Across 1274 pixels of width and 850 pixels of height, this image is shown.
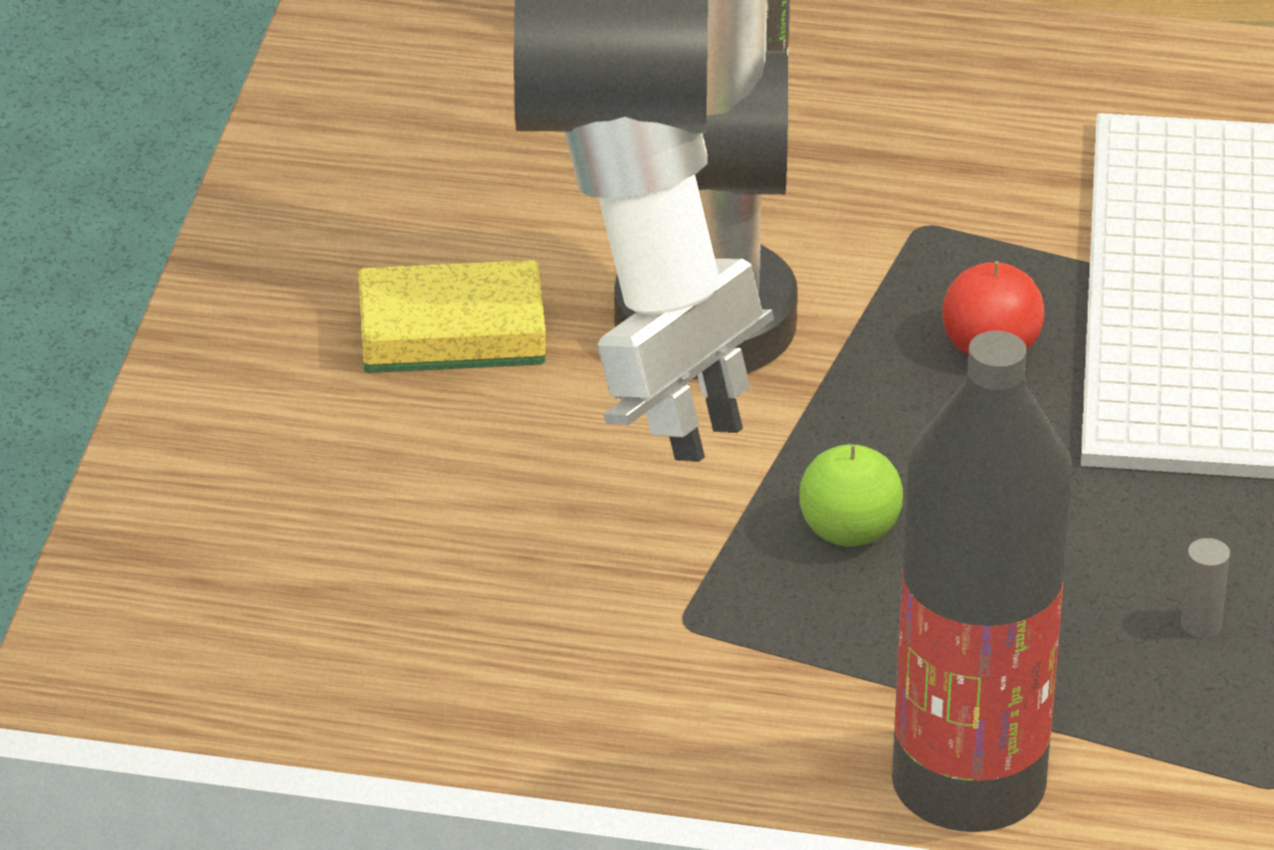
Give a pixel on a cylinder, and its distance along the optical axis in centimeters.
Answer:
(1205, 587), 269.7 centimeters

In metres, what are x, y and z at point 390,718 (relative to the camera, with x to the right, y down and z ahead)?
(-0.142, 0.169, 2.668)

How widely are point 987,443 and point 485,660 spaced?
1.316 feet

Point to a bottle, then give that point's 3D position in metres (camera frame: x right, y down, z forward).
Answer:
(980, 599), at (0.185, 0.094, 2.487)

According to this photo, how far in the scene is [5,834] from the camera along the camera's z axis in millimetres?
2414

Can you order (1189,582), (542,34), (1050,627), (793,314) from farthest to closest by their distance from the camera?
1. (793,314)
2. (1189,582)
3. (1050,627)
4. (542,34)

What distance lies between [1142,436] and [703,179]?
31.2 centimetres

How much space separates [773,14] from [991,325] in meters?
0.318

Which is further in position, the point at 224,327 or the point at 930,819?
the point at 224,327

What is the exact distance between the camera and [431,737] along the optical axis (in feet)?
8.712

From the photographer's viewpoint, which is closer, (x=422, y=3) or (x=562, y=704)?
(x=562, y=704)

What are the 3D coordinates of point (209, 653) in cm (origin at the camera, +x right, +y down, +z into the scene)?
(-25.0, 13.4, 271.0)

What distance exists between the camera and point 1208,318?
2930 millimetres

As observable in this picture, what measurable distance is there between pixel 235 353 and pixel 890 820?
57.7 cm

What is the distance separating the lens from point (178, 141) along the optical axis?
4558 mm

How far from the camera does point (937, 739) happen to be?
2560 mm

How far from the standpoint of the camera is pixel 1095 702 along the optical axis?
2678 mm

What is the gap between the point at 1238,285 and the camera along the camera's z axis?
9.698ft

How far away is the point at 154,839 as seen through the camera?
7.862 ft
